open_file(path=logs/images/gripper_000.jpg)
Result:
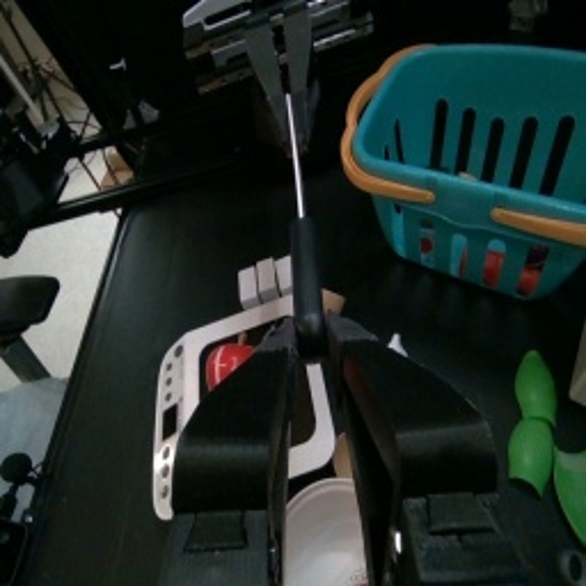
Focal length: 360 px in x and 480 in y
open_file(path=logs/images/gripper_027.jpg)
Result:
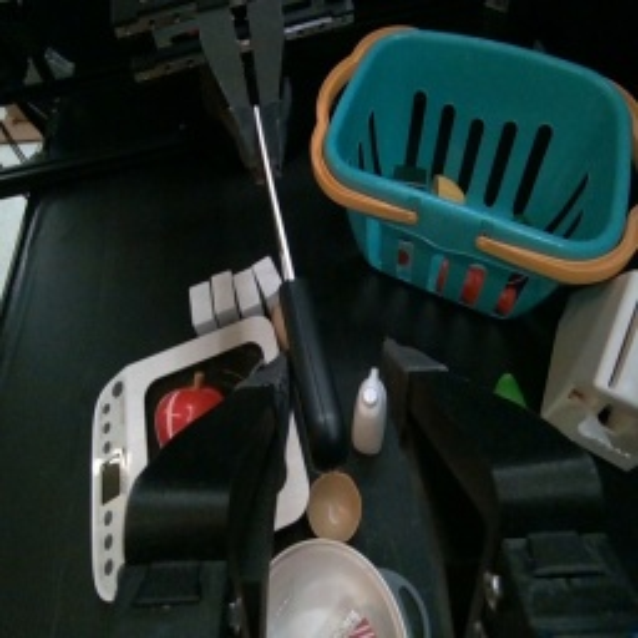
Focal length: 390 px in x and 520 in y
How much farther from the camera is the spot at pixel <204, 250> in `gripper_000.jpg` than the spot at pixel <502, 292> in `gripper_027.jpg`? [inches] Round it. 6 in
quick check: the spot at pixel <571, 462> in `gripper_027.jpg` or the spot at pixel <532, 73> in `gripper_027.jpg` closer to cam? the spot at pixel <571, 462> in `gripper_027.jpg`
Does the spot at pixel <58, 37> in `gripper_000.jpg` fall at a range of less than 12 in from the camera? no
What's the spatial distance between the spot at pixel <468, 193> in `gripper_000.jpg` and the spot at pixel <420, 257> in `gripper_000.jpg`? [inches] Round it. ~4 in
